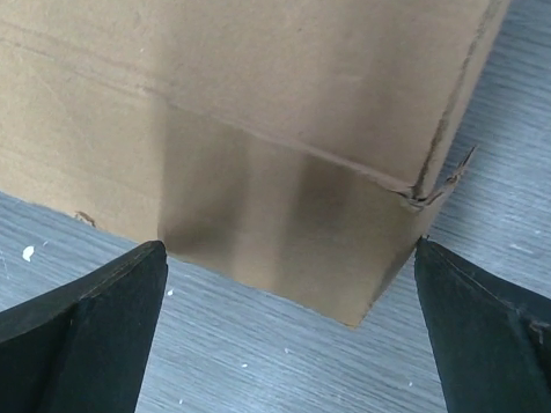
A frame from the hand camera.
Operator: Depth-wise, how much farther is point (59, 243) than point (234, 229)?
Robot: The camera's distance to point (59, 243) is greater than its distance to point (234, 229) by 92 mm.
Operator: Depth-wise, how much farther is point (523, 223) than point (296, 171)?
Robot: The camera's distance to point (523, 223) is greater than its distance to point (296, 171) by 47 mm.
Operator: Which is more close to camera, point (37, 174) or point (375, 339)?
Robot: In the depth comparison of point (37, 174) and point (375, 339), the closer one is point (37, 174).
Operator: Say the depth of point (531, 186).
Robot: From the look of it, point (531, 186) is 163 mm from the camera.
